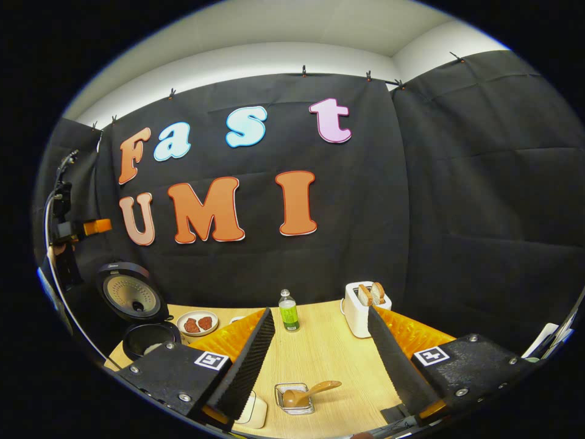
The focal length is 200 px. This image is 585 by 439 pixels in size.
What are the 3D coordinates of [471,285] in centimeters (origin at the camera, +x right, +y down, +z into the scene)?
(69.5, 29.6, 48.0)

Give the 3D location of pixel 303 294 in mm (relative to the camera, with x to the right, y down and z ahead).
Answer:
(48, 416, 895)

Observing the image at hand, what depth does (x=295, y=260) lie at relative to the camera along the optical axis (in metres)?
0.88

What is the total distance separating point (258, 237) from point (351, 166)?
561 mm

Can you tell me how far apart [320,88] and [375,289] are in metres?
1.08

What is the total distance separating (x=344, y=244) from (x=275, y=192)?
415mm

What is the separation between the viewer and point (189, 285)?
0.87 meters

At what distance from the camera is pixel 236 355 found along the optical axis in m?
0.08

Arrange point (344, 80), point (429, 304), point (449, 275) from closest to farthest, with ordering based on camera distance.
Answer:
point (449, 275), point (429, 304), point (344, 80)

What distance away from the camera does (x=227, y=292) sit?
880mm

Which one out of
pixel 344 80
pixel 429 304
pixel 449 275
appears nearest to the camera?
pixel 449 275

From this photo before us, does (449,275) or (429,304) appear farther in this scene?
(429,304)

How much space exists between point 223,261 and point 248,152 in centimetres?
57.6

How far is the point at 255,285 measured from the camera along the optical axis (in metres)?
0.88

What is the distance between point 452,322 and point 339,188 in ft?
2.95

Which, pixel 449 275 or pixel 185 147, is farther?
pixel 185 147

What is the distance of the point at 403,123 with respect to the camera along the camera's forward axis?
2.741 feet

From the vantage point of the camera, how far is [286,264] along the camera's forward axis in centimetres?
87.7

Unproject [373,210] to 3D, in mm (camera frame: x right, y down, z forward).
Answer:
(379, -49, 864)

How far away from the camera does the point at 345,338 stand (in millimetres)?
532

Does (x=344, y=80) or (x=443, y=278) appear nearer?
(x=443, y=278)

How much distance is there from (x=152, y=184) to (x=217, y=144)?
42.1 cm

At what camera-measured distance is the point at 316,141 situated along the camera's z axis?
2.722 feet
